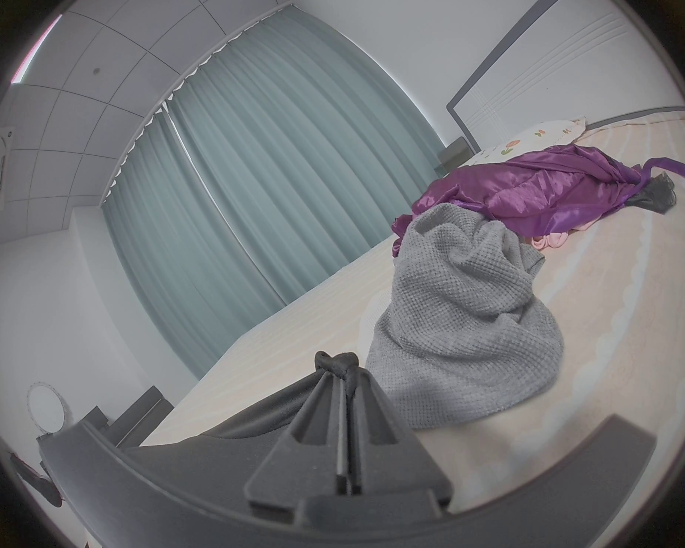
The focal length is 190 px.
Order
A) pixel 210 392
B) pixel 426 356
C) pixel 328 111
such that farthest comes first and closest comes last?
1. pixel 328 111
2. pixel 210 392
3. pixel 426 356

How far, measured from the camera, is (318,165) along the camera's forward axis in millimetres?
1245

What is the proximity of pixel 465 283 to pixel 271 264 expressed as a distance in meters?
1.46

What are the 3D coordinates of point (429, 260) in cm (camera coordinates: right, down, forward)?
(6.1, -0.9, 12.8)

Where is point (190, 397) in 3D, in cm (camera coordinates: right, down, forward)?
(-61.8, 50.3, 57.1)

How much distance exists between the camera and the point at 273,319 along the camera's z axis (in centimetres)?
94.6

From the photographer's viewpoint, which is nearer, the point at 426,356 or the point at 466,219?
the point at 426,356

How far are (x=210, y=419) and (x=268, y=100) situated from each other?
186.2 cm

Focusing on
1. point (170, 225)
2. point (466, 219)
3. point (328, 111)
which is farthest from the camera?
point (170, 225)

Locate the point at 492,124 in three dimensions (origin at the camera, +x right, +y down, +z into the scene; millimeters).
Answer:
(804, -795, 686)

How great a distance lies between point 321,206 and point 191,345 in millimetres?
1968

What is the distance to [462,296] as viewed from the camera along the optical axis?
113 millimetres

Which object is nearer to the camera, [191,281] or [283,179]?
[283,179]

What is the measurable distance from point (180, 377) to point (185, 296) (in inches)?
38.13

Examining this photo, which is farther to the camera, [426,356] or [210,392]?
[210,392]

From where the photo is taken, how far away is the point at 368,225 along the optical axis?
52.76 inches

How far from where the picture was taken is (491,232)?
11.4 cm

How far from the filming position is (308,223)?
1.34 metres

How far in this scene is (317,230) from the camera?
1355mm

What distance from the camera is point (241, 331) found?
157.9cm

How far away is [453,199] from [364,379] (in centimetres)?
19.8

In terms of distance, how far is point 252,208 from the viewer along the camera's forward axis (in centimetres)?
132.5

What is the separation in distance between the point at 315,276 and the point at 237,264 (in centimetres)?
65.8
